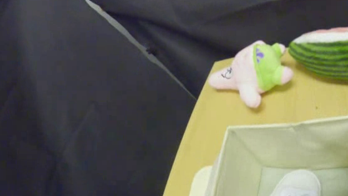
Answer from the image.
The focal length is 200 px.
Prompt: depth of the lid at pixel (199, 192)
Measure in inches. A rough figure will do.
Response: Depth: 16 in.

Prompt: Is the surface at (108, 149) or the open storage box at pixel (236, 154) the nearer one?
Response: the open storage box at pixel (236, 154)

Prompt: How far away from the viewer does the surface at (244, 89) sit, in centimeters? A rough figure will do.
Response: 48 cm or so.

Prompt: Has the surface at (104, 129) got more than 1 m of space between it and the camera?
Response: No

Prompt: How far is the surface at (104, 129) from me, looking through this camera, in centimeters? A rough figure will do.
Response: It's 79 cm away.

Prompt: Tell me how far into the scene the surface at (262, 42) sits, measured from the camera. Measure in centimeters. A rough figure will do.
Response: The depth is 61 cm.

